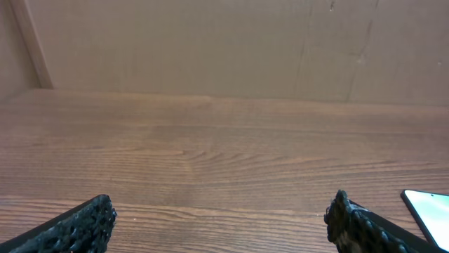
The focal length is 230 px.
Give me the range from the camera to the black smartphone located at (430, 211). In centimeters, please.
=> About 29.5cm.
